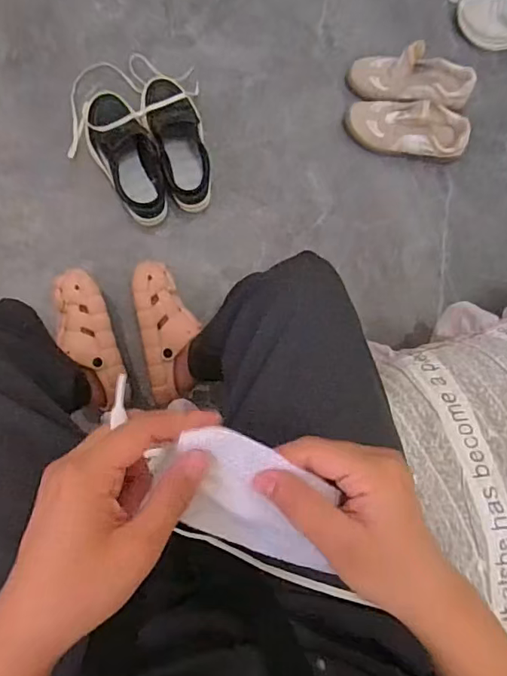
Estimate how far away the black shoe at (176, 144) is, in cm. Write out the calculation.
Edges: (158, 76), (201, 211)
Physical size across the line of sight ~ 25.8 cm
Apparent size = sqrt((201 - 158)**2 + (211 - 76)**2) = 142 px
Focal length ~ 510 px
Depth = focal length * physical size / apparent size = 510 * 25.8 / 142 = 92.7 cm
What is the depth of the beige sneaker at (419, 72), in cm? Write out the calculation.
Edges: (351, 65), (477, 81)
Physical size across the line of sight ~ 23.6 cm
Apparent size = sqrt((477 - 351)**2 + (81 - 65)**2) = 127 px
Depth = focal length * physical size / apparent size = 510 * 23.6 / 127 = 94.8 cm
